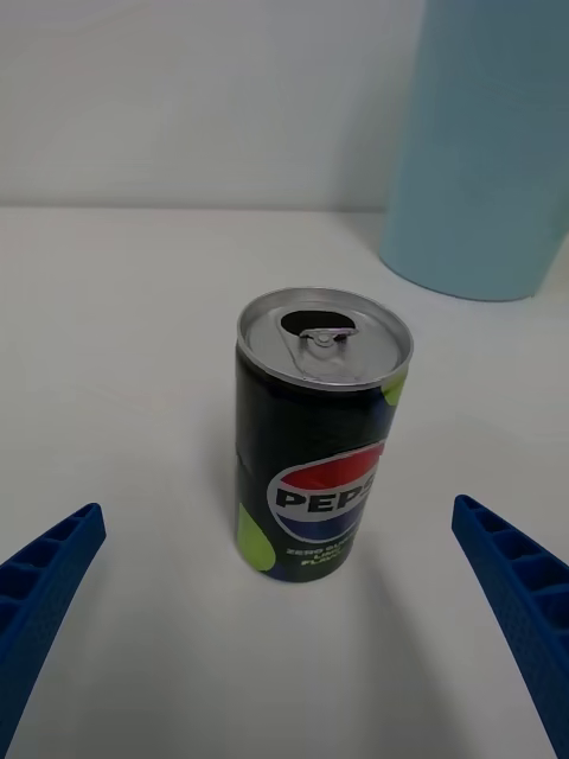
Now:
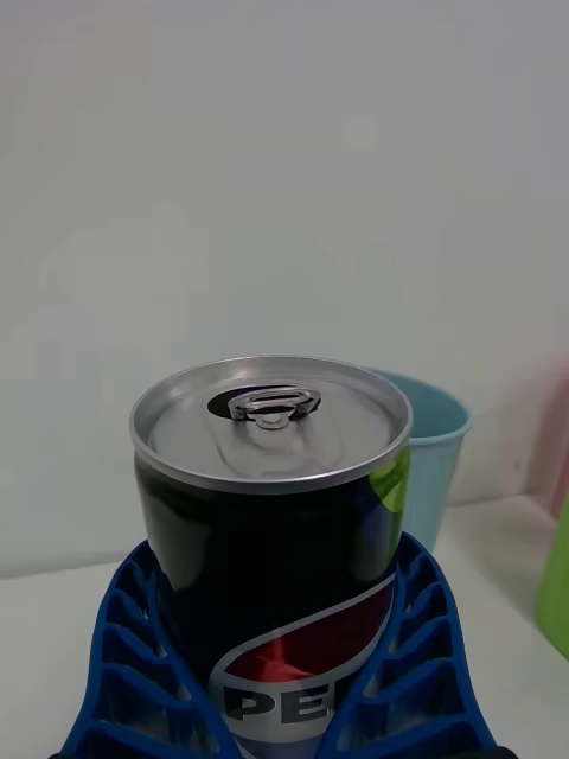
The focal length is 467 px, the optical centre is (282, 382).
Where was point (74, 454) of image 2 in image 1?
[231, 73]
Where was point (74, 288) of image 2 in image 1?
out of view
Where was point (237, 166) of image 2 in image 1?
out of view
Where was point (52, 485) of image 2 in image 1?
[210, 109]
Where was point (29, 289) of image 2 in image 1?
out of view
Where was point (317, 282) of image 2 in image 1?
out of view
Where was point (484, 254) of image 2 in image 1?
out of view
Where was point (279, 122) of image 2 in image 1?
out of view
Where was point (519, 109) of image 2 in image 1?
out of view
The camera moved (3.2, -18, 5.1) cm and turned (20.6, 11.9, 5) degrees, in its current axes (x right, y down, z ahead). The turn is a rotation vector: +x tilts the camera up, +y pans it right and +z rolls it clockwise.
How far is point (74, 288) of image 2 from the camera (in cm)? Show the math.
Match in image 1: out of view, so can't triangulate
Depth by eye ≈ 38.6 cm
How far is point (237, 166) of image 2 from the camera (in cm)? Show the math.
Match in image 1: out of view, so can't triangulate
Depth by eye ≈ 39.7 cm
